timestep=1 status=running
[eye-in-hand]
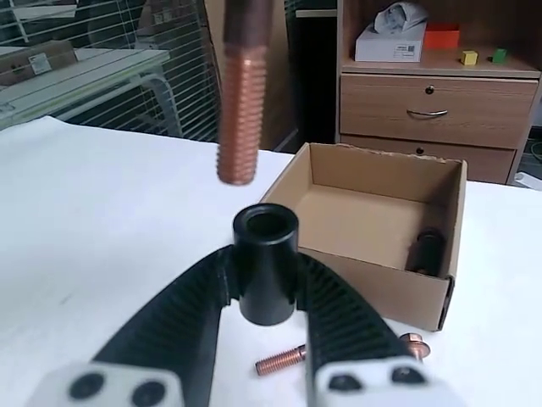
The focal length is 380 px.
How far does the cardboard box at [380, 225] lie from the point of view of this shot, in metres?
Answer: 0.358
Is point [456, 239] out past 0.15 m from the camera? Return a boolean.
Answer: true
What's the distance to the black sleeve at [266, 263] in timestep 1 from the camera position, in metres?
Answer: 0.115
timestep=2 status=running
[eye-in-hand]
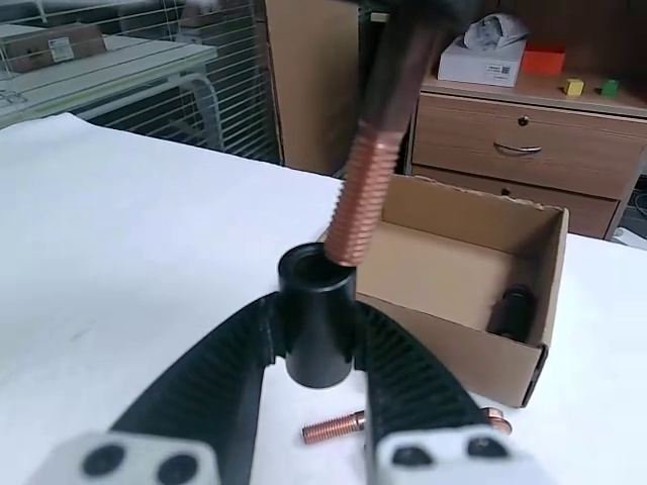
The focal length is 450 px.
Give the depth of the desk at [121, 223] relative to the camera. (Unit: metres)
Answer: 0.421
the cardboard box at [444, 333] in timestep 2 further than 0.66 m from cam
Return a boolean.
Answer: false
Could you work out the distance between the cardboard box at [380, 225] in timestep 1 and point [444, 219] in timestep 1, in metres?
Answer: 0.058
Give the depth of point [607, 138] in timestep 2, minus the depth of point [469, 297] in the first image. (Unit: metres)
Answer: 0.701
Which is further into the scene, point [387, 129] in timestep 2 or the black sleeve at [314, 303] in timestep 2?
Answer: black sleeve at [314, 303] in timestep 2
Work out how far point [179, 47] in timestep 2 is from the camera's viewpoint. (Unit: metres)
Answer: 1.026
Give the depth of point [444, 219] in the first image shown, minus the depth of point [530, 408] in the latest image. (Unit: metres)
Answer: 0.087
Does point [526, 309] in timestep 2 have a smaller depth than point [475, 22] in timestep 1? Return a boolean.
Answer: true
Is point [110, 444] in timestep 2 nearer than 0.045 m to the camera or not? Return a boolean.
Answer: false
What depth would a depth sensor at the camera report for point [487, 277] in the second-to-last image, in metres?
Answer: 0.302
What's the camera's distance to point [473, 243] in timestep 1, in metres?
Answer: 0.335
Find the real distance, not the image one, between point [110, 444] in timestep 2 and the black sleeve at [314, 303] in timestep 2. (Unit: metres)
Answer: 0.053
